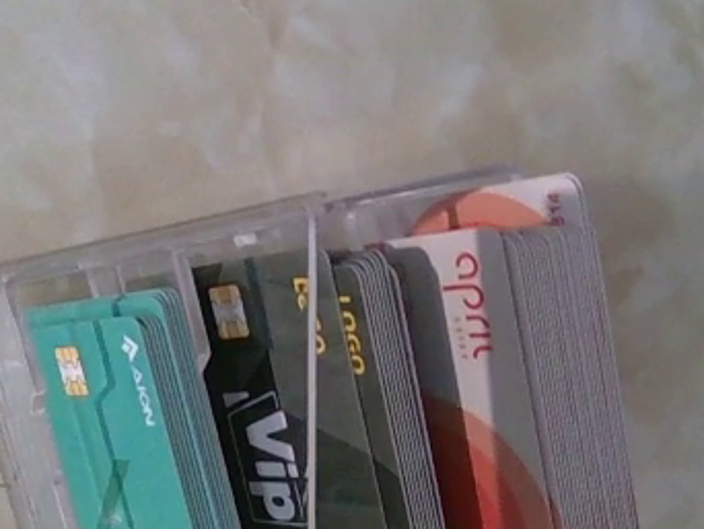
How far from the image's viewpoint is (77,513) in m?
0.176

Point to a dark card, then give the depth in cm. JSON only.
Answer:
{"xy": [270, 449], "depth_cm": 16.0}

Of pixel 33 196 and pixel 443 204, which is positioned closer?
pixel 443 204

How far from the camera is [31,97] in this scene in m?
0.192

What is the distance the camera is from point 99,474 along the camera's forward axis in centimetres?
16.8

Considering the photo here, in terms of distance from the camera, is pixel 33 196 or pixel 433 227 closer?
pixel 433 227

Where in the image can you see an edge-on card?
(311, 429)

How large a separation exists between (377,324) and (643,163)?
0.131 metres

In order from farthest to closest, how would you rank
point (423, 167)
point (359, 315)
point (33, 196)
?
1. point (423, 167)
2. point (33, 196)
3. point (359, 315)

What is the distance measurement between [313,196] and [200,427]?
0.077 metres

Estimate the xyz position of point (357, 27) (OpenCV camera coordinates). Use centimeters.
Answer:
(0.1, -6.1, 21.6)

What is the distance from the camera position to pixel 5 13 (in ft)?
0.623

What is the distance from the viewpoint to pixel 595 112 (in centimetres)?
23.8

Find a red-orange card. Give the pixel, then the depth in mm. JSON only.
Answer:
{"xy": [497, 449], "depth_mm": 151}

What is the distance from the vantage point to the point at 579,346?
0.147m

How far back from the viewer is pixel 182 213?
0.203 metres

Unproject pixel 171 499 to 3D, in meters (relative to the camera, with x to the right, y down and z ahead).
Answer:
(-0.036, 0.047, 0.156)

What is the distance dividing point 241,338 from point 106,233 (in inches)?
2.30

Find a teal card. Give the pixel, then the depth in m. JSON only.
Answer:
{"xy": [120, 470], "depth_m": 0.163}

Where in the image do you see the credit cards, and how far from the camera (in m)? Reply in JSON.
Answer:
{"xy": [548, 449], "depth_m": 0.146}

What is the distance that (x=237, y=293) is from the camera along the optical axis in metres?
0.160

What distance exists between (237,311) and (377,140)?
0.077 m

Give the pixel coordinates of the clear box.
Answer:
[3,367]
